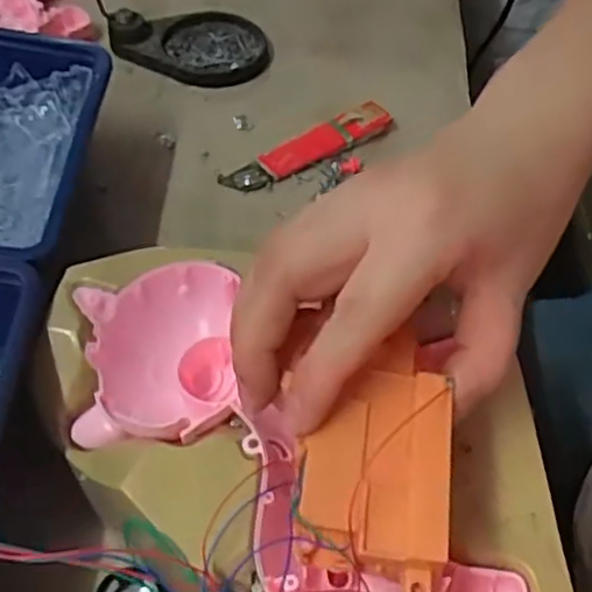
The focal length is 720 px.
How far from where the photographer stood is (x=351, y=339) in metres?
0.206

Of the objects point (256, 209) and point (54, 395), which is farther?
point (256, 209)

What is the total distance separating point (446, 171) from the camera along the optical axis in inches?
8.43

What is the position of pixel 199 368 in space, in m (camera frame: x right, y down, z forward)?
(-0.038, 0.029, 0.287)

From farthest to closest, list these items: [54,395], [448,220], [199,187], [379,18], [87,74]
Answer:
[379,18] > [199,187] > [87,74] > [54,395] > [448,220]

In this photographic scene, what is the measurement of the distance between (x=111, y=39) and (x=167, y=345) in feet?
0.790

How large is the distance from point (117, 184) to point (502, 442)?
0.242 m

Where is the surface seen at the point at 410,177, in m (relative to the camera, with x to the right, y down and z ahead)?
(0.035, -0.036, 0.215)

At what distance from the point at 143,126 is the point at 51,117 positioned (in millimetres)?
76

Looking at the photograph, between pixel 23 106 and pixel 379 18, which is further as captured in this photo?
pixel 379 18

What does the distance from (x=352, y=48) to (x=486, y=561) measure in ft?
1.149

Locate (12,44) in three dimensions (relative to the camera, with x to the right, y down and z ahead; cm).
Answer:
(-13.6, -12.1, 36.1)

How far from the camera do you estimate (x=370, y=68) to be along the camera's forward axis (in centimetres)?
45.2

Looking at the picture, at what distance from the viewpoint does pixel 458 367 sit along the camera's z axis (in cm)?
22.4

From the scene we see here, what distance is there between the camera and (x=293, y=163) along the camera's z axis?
0.397 m

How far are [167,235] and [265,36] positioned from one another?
181 millimetres

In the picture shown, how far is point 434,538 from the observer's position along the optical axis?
196mm

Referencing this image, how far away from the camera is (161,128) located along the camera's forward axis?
42.1cm

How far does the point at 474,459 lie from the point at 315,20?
34.0cm

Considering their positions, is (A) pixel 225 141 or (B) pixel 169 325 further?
(A) pixel 225 141

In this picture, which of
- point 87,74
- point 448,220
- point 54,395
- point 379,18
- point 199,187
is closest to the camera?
point 448,220

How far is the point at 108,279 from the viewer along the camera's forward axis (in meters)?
0.285

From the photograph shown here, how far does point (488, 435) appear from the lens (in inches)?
10.26
